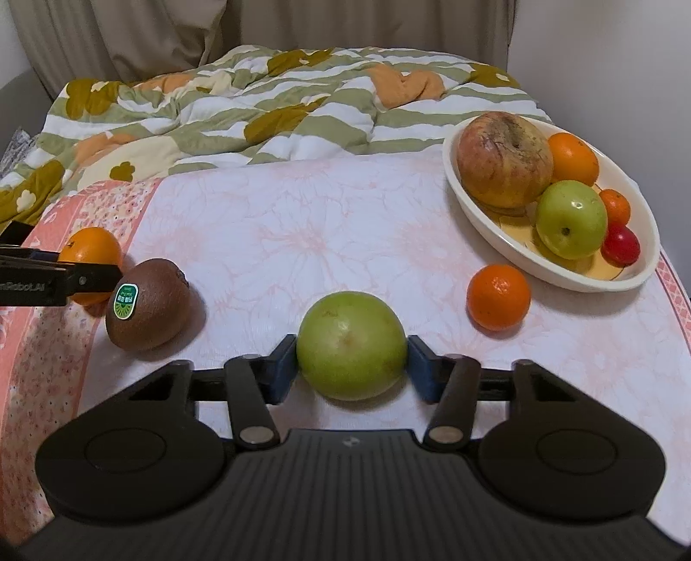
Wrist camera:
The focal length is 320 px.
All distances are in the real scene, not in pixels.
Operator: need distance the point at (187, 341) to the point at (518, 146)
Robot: about 24.4 cm
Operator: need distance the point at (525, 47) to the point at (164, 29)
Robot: about 136.9 cm
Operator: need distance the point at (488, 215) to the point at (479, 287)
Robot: about 8.0 cm
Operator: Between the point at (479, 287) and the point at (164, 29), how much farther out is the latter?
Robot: about 66.7 cm
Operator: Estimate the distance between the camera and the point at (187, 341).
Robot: about 17.6 cm
